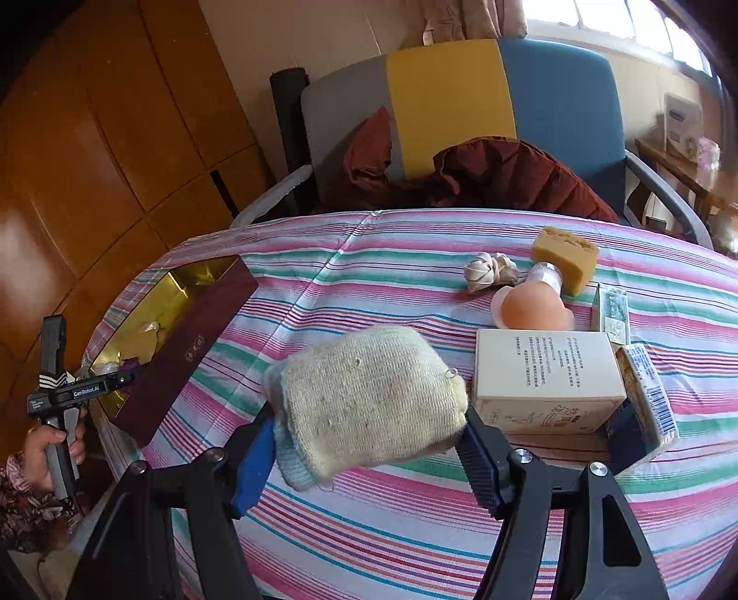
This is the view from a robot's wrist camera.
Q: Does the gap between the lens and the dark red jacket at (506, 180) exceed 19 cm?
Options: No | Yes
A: Yes
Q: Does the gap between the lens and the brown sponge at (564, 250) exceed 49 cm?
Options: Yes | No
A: No
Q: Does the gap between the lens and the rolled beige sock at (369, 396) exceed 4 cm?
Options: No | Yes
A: Yes
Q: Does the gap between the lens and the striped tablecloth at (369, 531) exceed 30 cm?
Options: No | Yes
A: No
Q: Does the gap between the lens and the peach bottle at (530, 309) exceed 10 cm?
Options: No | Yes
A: Yes
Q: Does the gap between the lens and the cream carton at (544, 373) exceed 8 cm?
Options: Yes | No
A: Yes
